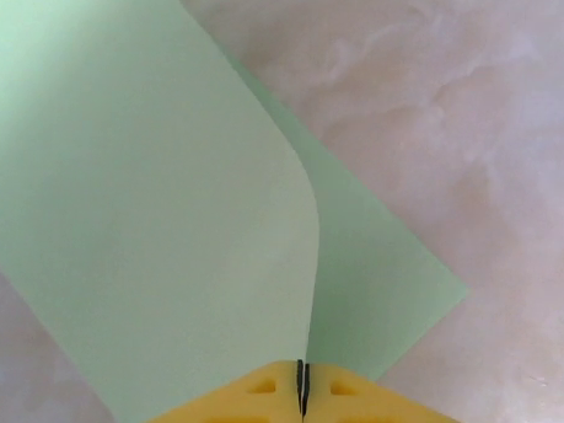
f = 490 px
- The spot at pixel (x=415, y=311) or the paper @ (x=124, y=185), farther from camera?
- the paper @ (x=124, y=185)
- Give me the depth of the table @ (x=505, y=98). In mm, please. No need to be exact. Spell it out.
- one hundred twenty-five millimetres
- is the spot at pixel (x=92, y=411) nearer to camera compared to the spot at pixel (x=365, y=322)
Return a boolean.
- false
- Let me know the depth of the spot at pixel (x=162, y=130). In mm, please. No need to be exact. Spell it out.
- one hundred fifty-two millimetres
- Could you tell me how far apart the spot at pixel (x=162, y=130) and the table @ (x=505, y=98) really are? In mm, please. No need to be exact. Spell it out.
- one hundred millimetres
